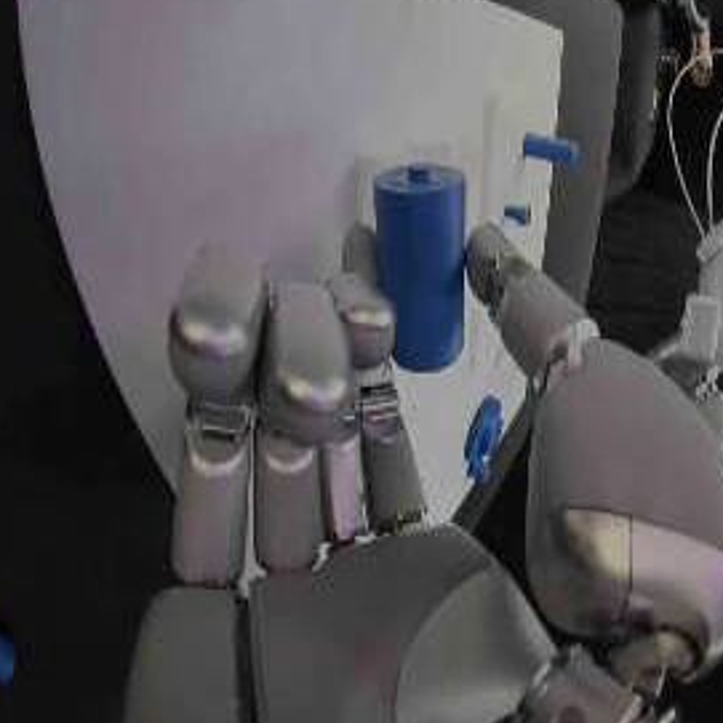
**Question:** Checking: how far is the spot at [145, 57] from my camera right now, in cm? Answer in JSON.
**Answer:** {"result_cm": 7.9}

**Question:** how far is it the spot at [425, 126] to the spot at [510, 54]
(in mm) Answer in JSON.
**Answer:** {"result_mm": 104}

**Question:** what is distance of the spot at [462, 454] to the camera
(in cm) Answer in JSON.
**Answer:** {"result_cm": 34.5}

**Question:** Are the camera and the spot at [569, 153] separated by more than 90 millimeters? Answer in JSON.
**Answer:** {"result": true}

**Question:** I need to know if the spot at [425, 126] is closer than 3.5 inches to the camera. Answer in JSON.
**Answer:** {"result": false}

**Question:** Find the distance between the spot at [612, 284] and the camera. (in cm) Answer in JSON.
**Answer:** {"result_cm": 132.7}

